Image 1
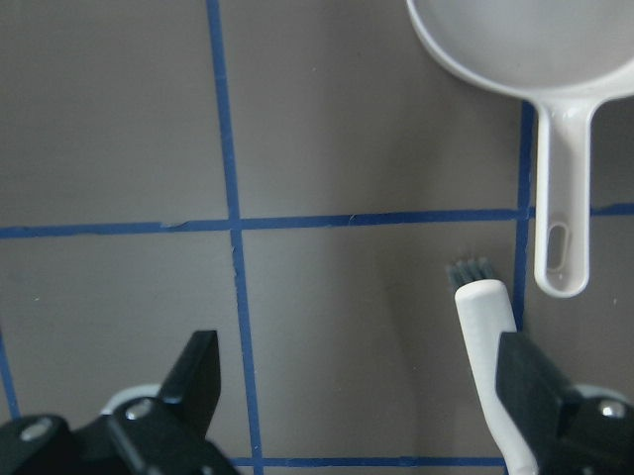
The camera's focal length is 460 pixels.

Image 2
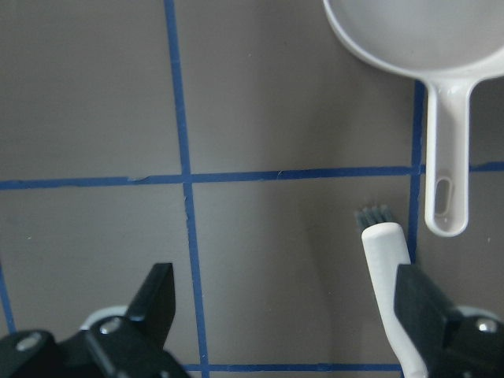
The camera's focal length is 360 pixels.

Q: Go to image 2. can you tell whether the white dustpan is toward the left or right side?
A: right
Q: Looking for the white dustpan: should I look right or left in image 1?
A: right
